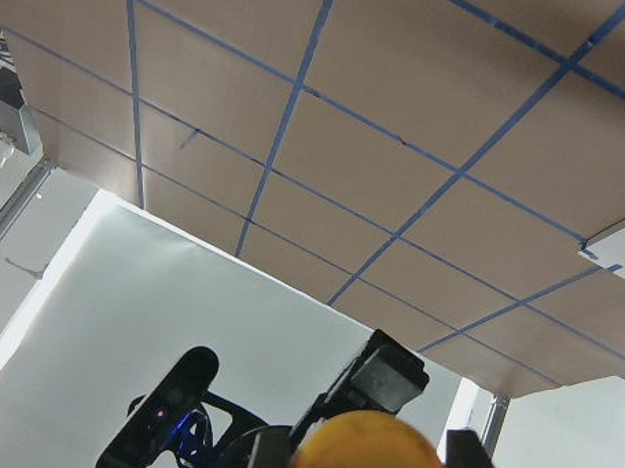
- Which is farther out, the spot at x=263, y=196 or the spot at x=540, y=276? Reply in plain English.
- The spot at x=263, y=196 is the more distant one.
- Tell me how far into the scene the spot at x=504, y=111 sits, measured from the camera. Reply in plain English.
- Close to 652 mm.
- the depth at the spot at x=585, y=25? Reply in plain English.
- The depth is 526 mm.
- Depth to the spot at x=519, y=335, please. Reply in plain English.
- The spot at x=519, y=335 sits about 1059 mm away.
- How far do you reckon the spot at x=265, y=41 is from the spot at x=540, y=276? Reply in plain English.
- About 489 mm apart.
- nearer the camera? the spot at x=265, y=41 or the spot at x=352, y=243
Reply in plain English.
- That would be the spot at x=265, y=41.
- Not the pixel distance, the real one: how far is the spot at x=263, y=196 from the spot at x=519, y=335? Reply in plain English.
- About 484 mm, straight-line.
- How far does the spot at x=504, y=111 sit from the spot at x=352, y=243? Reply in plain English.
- Estimated: 438 mm.
